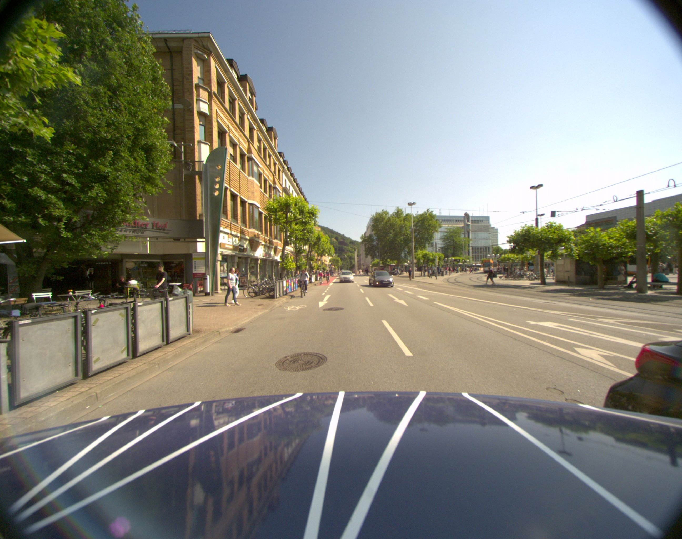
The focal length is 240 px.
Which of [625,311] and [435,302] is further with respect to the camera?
[435,302]

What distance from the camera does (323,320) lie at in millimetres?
8061

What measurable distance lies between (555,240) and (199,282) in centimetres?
2827

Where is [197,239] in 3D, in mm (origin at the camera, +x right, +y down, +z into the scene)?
(-8399, -1921, 13927)

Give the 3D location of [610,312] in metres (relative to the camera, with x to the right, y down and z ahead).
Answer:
(1.88, 0.28, 1.68)

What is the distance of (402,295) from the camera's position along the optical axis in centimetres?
1443

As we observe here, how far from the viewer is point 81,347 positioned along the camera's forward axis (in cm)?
353

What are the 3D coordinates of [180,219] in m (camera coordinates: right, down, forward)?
(-10.34, -3.35, 15.25)

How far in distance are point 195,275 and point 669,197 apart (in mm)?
84987

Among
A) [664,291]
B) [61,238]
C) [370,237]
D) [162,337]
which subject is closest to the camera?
[162,337]

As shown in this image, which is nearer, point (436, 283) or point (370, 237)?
point (436, 283)

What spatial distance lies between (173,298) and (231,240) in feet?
41.8

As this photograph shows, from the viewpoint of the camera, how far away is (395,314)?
8370 mm

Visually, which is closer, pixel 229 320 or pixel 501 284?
pixel 229 320

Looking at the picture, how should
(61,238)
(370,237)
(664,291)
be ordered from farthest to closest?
1. (370,237)
2. (664,291)
3. (61,238)

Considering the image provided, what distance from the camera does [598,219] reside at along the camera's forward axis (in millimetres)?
61487

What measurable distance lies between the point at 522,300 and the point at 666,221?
363 inches

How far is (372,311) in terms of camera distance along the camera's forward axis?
9066mm

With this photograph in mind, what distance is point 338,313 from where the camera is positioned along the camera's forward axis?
9148mm

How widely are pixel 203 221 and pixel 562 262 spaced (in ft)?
97.8

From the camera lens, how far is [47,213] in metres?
7.67

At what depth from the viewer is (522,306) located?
10019 millimetres

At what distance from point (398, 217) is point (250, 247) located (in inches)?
1974
